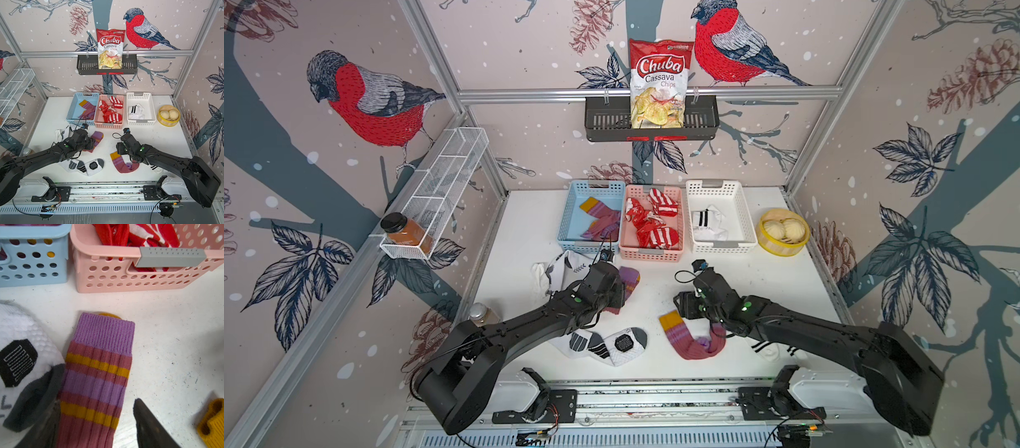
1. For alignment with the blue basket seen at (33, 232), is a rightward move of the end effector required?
Nope.
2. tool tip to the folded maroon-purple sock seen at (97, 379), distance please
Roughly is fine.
roughly 55 millimeters
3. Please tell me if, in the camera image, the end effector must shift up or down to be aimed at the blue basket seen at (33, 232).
Go up to aim at the blue basket seen at (33, 232).
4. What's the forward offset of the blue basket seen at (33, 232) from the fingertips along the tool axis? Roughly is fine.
66 millimeters from the fingertips.
